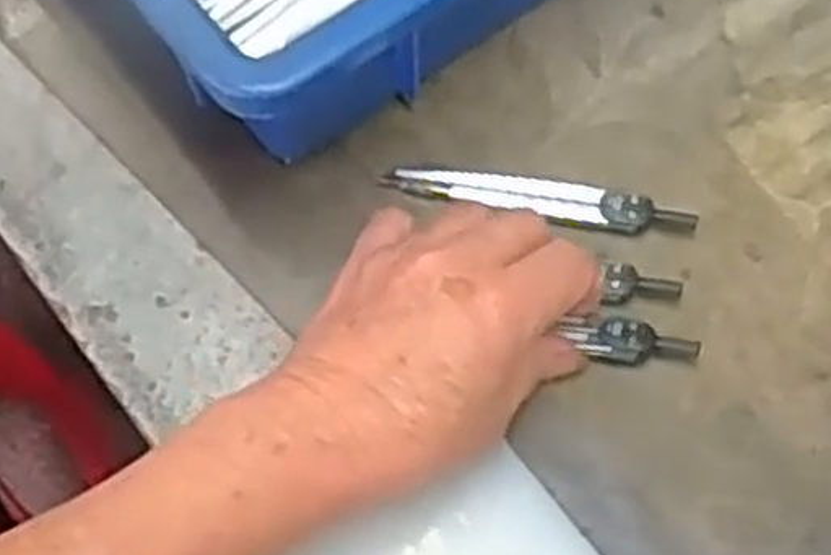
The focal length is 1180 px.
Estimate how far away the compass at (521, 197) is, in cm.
43.1
